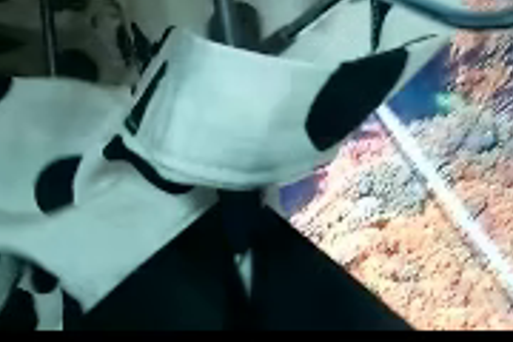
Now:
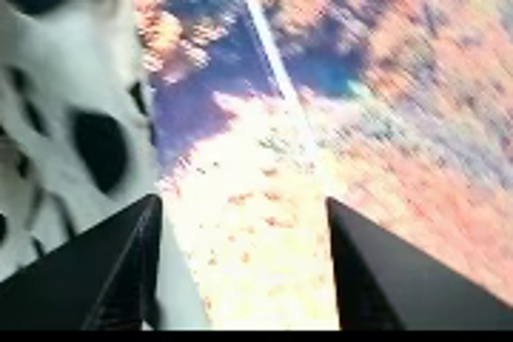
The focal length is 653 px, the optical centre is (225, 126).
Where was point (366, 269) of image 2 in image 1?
on the gripper
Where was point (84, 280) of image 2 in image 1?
on the gripper
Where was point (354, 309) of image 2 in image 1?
on the gripper
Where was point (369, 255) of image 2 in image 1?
on the gripper
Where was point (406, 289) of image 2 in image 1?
on the gripper
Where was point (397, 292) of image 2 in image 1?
on the gripper
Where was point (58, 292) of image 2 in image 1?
on the gripper
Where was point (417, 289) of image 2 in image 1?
on the gripper
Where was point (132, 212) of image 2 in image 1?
on the gripper
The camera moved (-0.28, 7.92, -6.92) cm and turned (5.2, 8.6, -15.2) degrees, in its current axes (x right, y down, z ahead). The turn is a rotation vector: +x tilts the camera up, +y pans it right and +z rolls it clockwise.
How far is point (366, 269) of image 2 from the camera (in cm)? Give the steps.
In image 1: it moves with the camera, so can't triangulate
Depth by eye ≈ 12.2 cm
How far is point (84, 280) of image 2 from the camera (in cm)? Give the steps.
In image 1: it moves with the camera, so can't triangulate
Depth by eye ≈ 11.5 cm
